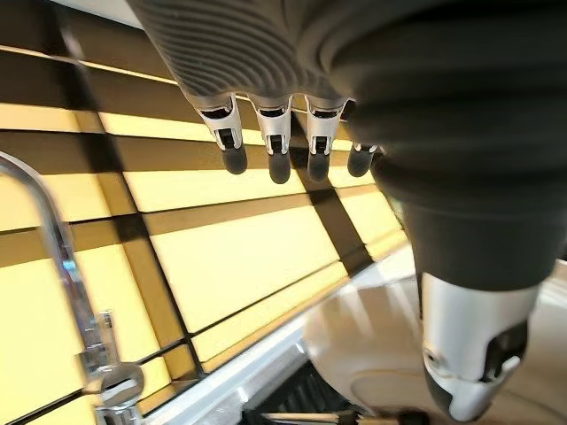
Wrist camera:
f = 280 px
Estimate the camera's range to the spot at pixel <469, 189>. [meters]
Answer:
0.064 m.
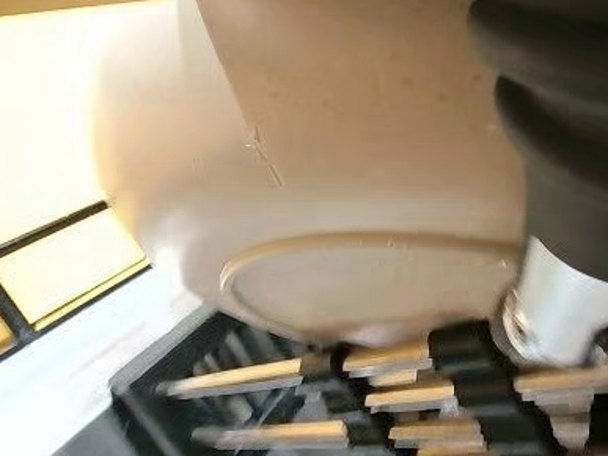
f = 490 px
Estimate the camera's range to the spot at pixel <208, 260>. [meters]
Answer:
0.127 m.
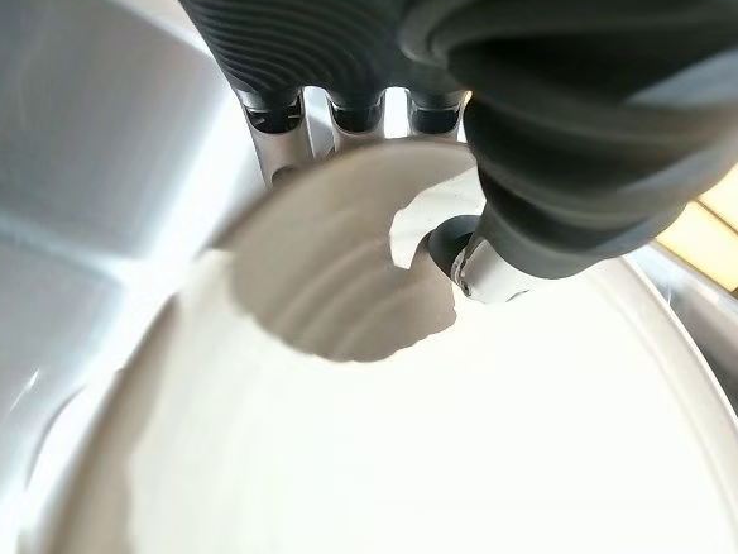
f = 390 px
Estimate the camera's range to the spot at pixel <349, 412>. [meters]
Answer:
0.145 m.
